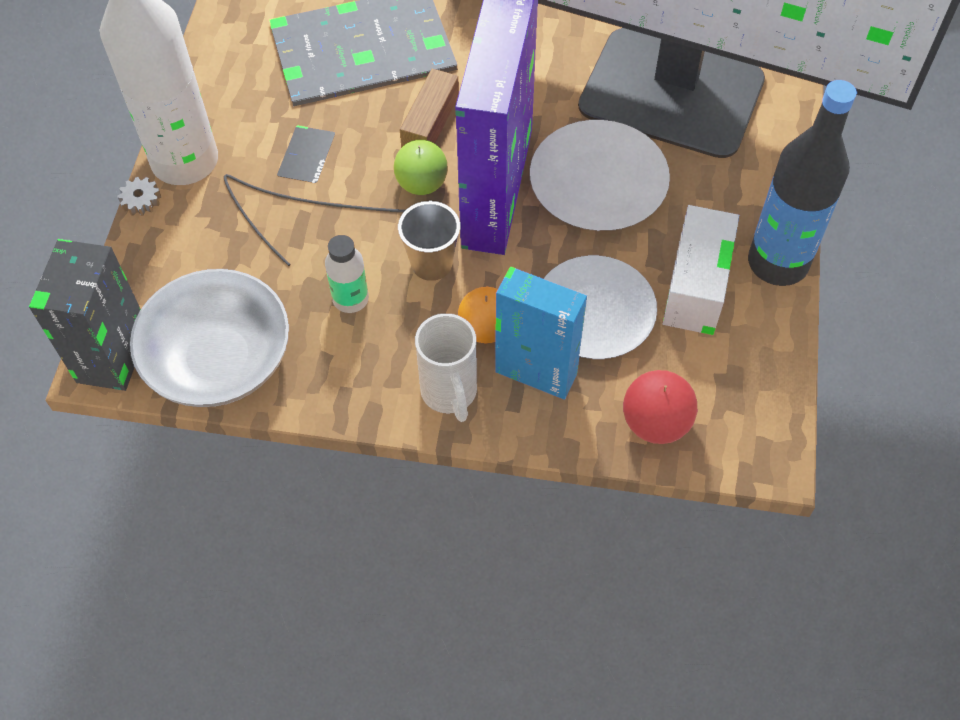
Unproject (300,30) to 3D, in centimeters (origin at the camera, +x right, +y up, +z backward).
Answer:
(-24.8, 45.5, -166.1)

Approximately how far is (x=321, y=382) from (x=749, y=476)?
1.633 ft

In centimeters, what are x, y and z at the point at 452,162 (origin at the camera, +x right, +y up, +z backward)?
(-3.6, 25.5, -155.7)

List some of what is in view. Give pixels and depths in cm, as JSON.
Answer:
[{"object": "gear", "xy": [141, 202], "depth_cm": 151.1}, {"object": "book", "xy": [360, 47], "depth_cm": 164.4}]

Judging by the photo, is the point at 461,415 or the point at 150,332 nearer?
the point at 461,415

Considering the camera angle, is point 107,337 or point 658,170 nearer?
point 107,337

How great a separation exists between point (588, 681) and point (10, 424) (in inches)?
47.79

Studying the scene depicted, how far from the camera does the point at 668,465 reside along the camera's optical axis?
4.404 ft

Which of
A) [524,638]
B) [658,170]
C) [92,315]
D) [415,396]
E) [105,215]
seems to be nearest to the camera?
[92,315]

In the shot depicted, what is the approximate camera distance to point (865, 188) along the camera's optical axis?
261.8cm

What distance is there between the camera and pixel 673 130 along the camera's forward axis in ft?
5.143

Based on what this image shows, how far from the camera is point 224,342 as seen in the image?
1.420m

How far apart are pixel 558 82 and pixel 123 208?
1.950 ft

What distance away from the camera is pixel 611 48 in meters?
1.640

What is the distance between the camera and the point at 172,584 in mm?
2185

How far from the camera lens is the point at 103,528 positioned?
2240 millimetres

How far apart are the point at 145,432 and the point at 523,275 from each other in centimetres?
129.9

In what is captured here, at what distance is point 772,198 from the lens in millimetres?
1356
